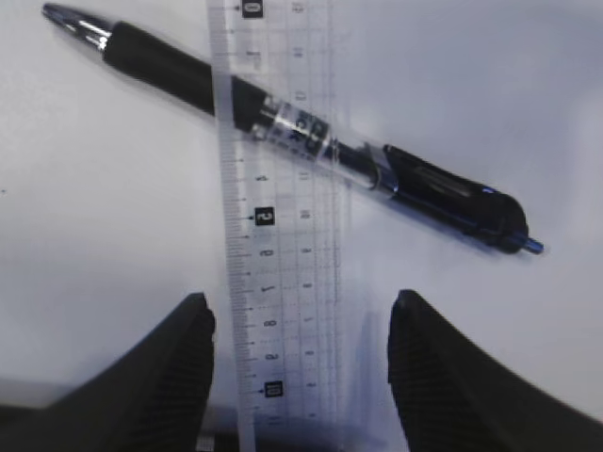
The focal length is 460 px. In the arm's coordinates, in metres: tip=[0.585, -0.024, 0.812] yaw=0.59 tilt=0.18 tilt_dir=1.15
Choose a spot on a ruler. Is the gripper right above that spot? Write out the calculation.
Ruler: pixel (284, 217)
Going straight down, the gripper lands at: (294, 292)
Error right in the picture ≈ -0.002 m
Error up in the picture ≈ 0.021 m
Picture right, in the arm's axes = (cos(yaw), sin(yaw)) = (cos(0.59), sin(0.59)) = (0.831, 0.556)
Picture up, in the arm's axes = (-sin(yaw), cos(yaw)) = (-0.556, 0.831)
Move = error right × picture right + error up × picture up = -0.002 × (0.831, 0.556) + 0.021 × (-0.556, 0.831) = (-0.013, 0.016) m
New position = tip + move = (0.585, -0.024) + (-0.013, 0.016) = (0.572, -0.008) m
Length of the move = √((-0.013)² + 0.016²) = 0.021 m
Lined up (within 0.02 m)? 0.021 ≥ 0.02, so no
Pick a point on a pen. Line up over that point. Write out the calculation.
Pen: pixel (472, 207)
Going straight down, the gripper lands at: (294, 292)
Error right in the picture ≈ 0.053 m
Error up in the picture ≈ 0.020 m
Picture right, in the arm's axes = (cos(yaw), sin(yaw)) = (cos(0.59), sin(0.59)) = (0.831, 0.556)
Picture up, in the arm's axes = (-sin(yaw), cos(yaw)) = (-0.556, 0.831)
Move = error right × picture right + error up × picture up = 0.053 × (0.831, 0.556) + 0.020 × (-0.556, 0.831) = (0.033, 0.046) m
New position = tip + move = (0.585, -0.024) + (0.033, 0.046) = (0.618, 0.022) m
Length of the move = √(0.033² + 0.046²) = 0.057 m
Lined up already (within 0.02 m)? 0.057 ≥ 0.02, so no
